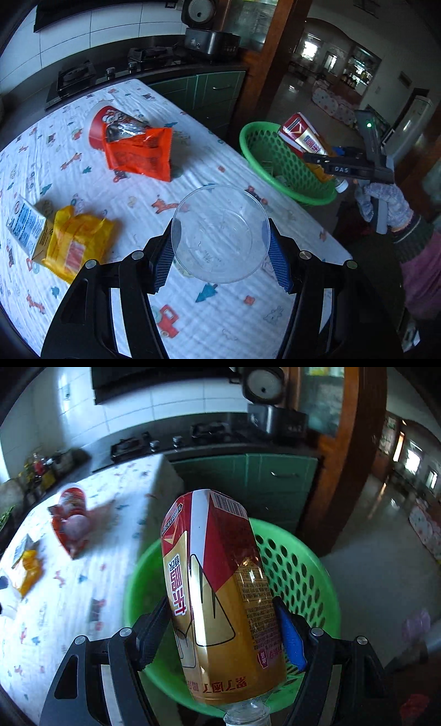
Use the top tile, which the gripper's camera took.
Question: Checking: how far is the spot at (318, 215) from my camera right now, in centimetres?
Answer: 127.6 cm

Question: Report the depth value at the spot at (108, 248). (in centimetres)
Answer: 16.4 cm

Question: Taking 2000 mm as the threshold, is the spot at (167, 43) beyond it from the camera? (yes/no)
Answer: No

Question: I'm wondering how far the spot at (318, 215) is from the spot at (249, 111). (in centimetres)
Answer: 102.8 cm

